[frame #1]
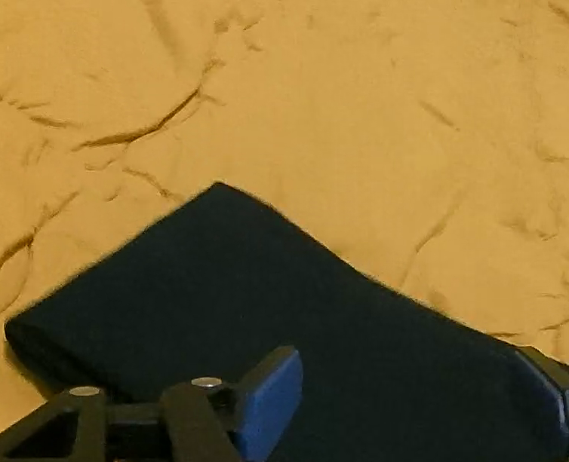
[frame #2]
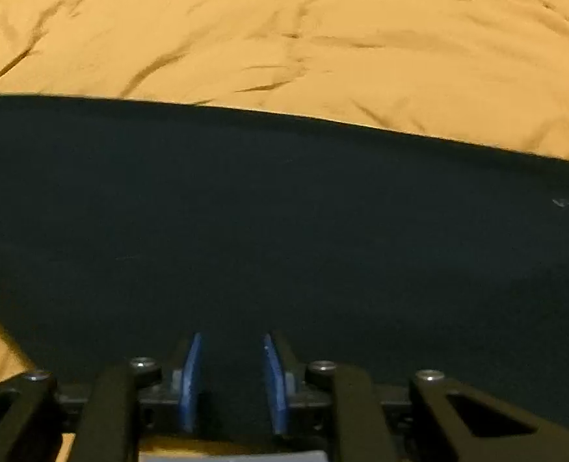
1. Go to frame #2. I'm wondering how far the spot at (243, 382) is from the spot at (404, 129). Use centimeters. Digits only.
23.9
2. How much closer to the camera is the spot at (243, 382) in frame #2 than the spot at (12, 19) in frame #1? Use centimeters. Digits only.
25.1
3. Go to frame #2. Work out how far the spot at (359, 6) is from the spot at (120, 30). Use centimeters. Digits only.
27.6
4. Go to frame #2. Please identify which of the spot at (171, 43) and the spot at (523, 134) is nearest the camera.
spot at (523, 134)
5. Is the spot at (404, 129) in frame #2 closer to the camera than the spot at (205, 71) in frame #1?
yes
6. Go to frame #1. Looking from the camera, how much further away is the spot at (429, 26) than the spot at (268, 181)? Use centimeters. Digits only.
34.7
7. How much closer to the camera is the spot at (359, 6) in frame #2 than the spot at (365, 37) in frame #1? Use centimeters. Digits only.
11.9
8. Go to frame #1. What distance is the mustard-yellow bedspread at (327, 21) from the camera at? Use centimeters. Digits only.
61.9
